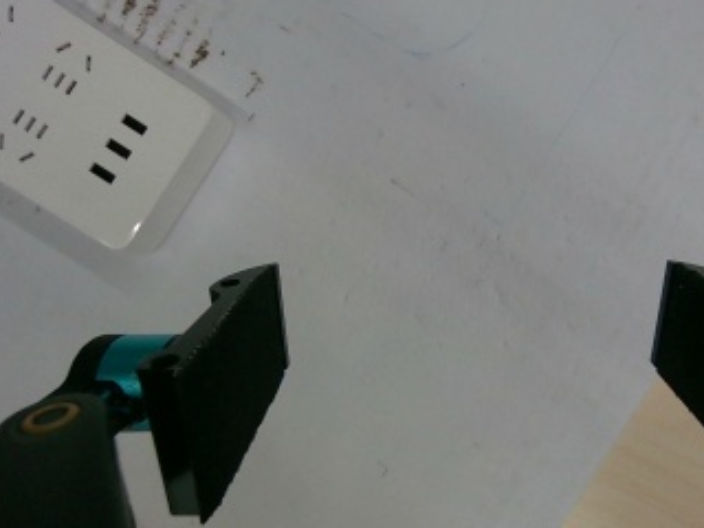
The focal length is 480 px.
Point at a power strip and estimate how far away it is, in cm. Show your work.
Location: (82, 126)
Opposite edges: (16, 189), (112, 39)
Span in the image = √((112 - 16)² + (189 - 39)²) = 178 px
Physical span ≈ 8.5 cm
Distance from the camera = focal length · physical span / span in the image = 480 · 8.5 / 178 = 22.9 cm
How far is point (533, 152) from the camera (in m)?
0.27
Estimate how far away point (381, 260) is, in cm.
26.4
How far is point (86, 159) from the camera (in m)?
0.23
